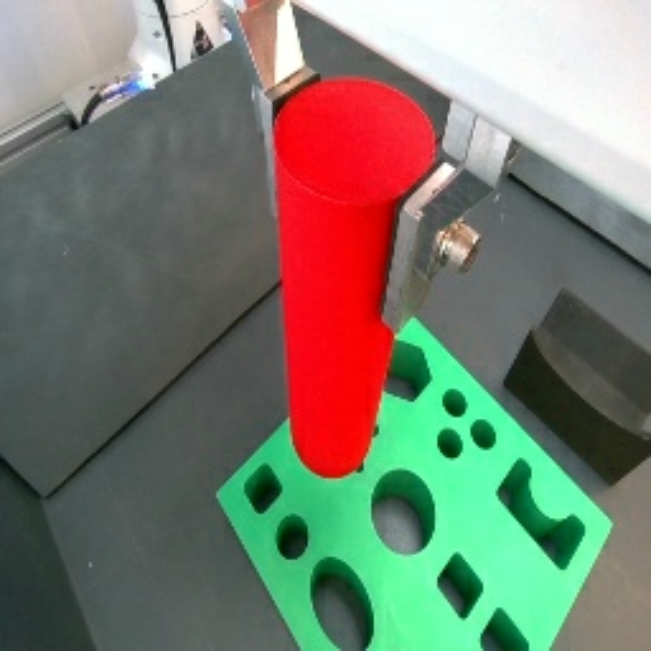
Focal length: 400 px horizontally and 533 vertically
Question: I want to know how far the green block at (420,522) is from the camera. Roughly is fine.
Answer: about 36 centimeters

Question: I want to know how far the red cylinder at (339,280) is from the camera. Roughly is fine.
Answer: about 13 centimeters

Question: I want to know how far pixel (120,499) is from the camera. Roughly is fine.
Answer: about 38 centimeters

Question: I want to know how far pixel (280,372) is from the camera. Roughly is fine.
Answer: about 44 centimeters

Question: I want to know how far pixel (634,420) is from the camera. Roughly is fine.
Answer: about 39 centimeters

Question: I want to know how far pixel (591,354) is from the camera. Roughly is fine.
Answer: about 43 centimeters

